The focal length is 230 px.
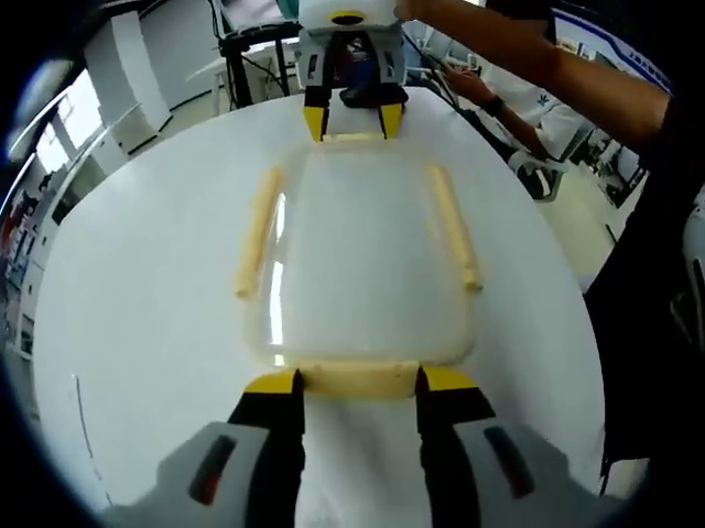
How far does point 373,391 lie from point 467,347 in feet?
0.214

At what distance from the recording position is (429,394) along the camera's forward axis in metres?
0.078

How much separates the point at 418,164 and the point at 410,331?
159 mm

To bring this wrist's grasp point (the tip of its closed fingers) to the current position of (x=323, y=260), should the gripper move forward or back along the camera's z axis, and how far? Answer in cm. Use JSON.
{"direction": "forward", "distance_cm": 3.5}

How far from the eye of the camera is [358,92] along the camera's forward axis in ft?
0.866

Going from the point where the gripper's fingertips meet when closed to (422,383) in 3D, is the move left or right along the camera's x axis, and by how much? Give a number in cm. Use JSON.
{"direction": "right", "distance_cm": 3.2}

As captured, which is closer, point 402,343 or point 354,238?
point 402,343

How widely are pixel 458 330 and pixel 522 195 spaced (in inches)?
6.65

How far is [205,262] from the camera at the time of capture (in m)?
0.160

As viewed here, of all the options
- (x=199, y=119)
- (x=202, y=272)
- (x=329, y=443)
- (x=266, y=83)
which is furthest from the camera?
(x=199, y=119)

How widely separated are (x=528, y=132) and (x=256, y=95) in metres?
2.381

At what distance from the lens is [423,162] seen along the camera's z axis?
21.0cm

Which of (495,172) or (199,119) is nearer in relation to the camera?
(495,172)

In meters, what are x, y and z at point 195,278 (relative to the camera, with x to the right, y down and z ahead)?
(-0.131, 0.012, 0.153)

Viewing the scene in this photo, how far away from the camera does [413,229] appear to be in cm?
17.0

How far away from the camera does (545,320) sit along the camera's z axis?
131 millimetres

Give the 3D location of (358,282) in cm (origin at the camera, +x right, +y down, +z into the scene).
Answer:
(0.0, 1.2, 15.1)

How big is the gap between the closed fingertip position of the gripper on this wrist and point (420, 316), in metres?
0.047

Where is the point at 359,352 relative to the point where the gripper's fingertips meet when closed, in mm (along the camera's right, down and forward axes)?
(3, 2, 5)

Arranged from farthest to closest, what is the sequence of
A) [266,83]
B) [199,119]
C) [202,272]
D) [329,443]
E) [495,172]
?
[199,119] → [266,83] → [495,172] → [202,272] → [329,443]

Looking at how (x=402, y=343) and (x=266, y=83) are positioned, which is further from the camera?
(x=266, y=83)

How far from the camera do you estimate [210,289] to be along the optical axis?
14.9cm

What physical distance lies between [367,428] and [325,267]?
107 mm

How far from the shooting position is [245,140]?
24.6cm

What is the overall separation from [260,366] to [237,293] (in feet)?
0.180

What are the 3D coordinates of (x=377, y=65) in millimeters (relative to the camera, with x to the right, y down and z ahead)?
(18, -185, 157)

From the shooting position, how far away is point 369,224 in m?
0.173
